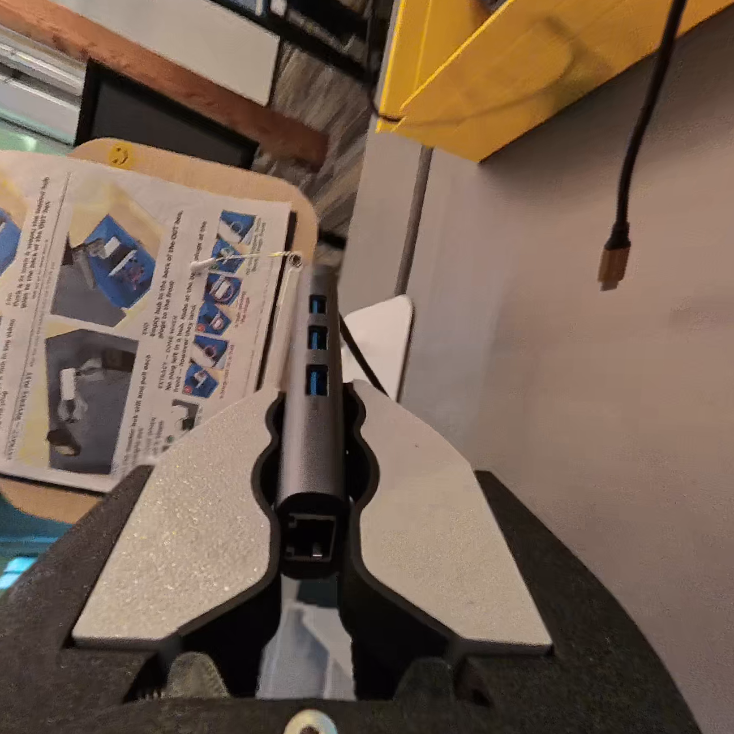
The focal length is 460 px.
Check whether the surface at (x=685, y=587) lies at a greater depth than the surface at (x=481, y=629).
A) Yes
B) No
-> A
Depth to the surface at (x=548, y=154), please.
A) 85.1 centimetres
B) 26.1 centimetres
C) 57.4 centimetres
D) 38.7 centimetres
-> D
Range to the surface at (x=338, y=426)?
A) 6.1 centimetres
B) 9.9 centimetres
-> B
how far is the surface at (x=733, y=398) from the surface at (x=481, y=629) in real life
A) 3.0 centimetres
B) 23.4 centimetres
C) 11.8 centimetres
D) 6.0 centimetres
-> B
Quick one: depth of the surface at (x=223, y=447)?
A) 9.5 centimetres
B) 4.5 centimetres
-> A
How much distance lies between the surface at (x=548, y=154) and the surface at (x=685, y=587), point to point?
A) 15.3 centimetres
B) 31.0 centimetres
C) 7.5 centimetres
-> B
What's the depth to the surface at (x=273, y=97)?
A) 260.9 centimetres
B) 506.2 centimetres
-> B
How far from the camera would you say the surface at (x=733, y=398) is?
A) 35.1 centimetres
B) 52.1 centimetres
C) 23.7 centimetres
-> C
